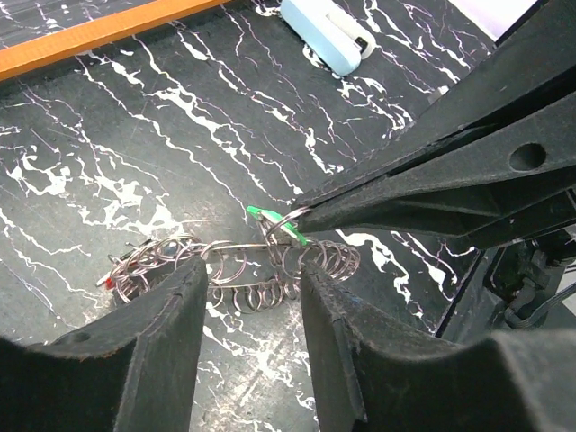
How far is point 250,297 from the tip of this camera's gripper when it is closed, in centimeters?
16.6

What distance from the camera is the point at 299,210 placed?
156 mm

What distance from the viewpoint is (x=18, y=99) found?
29.6 cm

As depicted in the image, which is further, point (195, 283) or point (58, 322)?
point (58, 322)

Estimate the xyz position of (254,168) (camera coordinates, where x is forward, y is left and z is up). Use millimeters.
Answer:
(349, 31, 42)

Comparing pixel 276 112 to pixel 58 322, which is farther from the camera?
pixel 276 112

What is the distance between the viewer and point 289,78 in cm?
39.9

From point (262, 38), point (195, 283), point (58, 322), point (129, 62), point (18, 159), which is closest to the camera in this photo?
point (195, 283)

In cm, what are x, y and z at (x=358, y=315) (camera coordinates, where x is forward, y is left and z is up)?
(9.0, -1.6, -2.3)

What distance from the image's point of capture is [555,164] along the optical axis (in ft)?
0.385

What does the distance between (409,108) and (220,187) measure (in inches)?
9.49

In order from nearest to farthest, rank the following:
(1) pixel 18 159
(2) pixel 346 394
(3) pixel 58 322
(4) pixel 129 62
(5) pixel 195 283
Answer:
(2) pixel 346 394
(5) pixel 195 283
(3) pixel 58 322
(1) pixel 18 159
(4) pixel 129 62

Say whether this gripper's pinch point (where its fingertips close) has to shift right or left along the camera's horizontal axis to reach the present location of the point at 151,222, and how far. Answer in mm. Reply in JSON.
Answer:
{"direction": "left", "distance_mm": 94}

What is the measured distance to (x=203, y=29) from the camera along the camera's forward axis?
383mm

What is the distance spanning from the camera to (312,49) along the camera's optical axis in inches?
16.66

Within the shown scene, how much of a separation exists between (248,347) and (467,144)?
22.1 cm

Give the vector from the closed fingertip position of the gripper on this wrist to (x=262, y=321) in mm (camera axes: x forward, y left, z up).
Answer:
(156, 7, -64)

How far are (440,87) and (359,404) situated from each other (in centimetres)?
47.3

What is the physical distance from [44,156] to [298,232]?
235 mm

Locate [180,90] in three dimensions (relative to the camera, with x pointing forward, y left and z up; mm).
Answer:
(350, 99, 115)

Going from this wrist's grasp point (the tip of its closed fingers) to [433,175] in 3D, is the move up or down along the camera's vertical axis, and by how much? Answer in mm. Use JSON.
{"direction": "up", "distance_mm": 33}

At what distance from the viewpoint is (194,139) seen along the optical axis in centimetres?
33.8

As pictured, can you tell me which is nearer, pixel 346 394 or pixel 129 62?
pixel 346 394

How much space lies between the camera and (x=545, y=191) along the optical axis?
0.137m

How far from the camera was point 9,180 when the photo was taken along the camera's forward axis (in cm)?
27.4

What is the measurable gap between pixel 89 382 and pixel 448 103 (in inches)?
5.16
